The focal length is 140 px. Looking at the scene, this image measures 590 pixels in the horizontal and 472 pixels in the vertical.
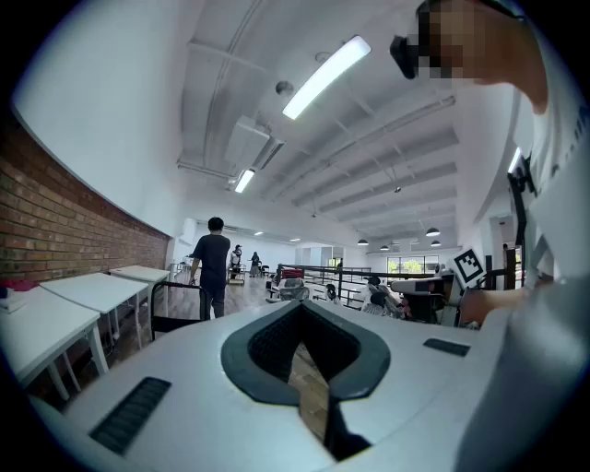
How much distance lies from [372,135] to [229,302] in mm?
4782

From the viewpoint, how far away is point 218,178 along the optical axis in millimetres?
2778

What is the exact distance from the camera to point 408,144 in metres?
2.238

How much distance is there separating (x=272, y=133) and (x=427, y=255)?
22.938 feet

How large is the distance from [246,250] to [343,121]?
17.841 feet

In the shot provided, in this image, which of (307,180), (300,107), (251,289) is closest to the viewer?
(300,107)

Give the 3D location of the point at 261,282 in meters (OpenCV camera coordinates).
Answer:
(-1.533, 1.961, 5.523)

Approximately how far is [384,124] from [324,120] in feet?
3.483

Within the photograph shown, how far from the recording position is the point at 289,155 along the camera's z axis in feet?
9.727

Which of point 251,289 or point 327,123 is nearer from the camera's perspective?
point 327,123

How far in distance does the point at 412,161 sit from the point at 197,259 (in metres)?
4.741

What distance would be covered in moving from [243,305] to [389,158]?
5011 mm

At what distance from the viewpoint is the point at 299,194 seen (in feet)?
16.551

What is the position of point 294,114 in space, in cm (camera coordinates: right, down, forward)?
(-4.6, -153.6, 143.5)

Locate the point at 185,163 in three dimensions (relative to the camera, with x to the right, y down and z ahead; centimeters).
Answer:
(-235.0, -151.0, 224.7)

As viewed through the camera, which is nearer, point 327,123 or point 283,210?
point 327,123

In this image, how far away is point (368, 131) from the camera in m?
2.021

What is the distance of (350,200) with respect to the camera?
191.28 inches

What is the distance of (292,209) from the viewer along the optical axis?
5.586m

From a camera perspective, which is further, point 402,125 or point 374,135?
point 374,135

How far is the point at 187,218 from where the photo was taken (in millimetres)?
3683

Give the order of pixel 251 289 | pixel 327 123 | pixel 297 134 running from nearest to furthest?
pixel 327 123 < pixel 297 134 < pixel 251 289

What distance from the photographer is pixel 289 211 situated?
18.066 ft
